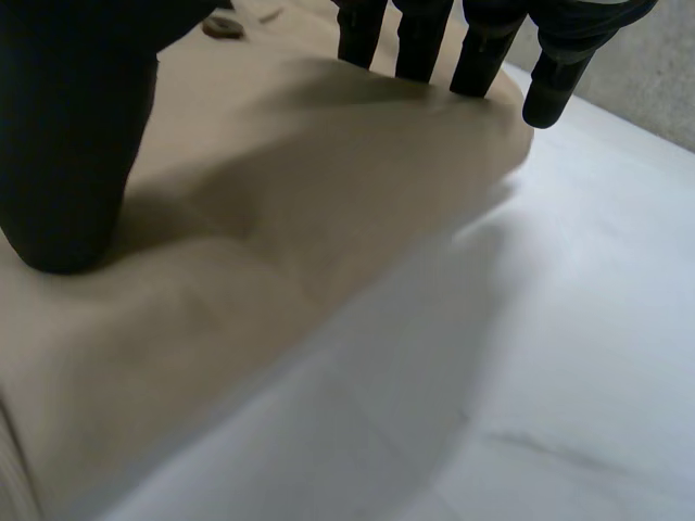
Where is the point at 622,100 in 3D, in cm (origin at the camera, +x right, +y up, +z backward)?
(32.8, 18.4, -49.8)

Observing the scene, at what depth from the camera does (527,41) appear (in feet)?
1.809

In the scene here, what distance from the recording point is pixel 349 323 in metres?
0.214

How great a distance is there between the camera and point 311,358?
198 millimetres

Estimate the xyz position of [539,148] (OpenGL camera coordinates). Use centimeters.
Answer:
(17.6, 9.8, -38.3)

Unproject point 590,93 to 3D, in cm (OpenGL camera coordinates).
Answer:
(30.2, 20.0, -52.0)

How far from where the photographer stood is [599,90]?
51.1 cm

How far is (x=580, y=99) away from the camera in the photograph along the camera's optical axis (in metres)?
0.518

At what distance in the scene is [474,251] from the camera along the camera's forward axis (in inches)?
10.44

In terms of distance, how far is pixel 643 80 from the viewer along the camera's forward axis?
479 millimetres

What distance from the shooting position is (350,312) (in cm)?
21.8

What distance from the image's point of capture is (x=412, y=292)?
0.768 ft
